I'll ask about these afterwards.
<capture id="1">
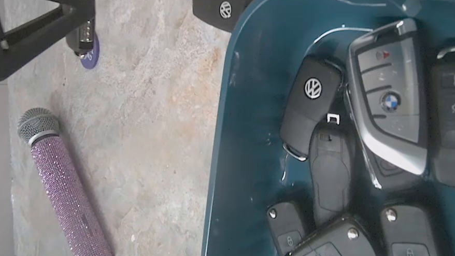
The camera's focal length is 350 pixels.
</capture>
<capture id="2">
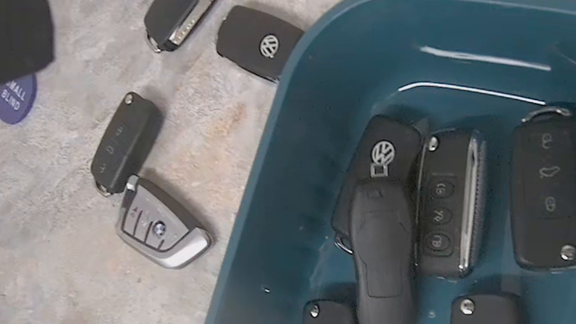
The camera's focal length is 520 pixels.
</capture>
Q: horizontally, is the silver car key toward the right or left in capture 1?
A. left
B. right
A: B
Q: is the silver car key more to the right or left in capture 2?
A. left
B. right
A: A
